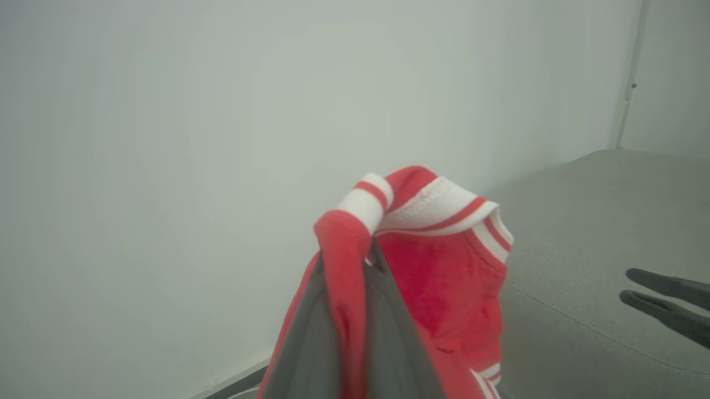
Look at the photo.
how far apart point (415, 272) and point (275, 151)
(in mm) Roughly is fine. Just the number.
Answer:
499
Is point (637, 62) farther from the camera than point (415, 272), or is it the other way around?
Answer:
point (637, 62)
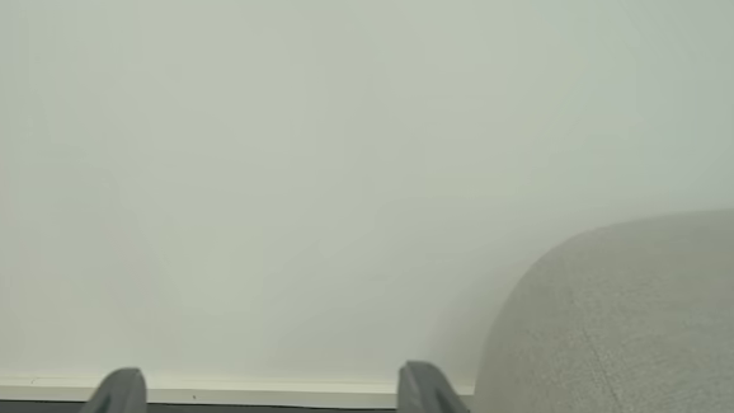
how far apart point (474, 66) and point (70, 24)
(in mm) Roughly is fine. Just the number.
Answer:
337
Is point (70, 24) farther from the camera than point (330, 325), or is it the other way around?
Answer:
point (330, 325)
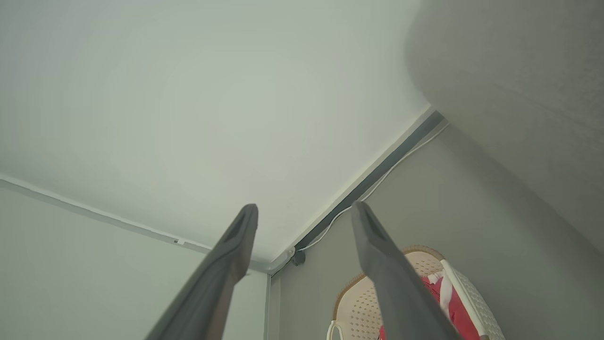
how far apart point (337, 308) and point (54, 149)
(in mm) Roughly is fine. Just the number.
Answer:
942
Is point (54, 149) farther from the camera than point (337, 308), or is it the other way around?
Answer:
point (54, 149)
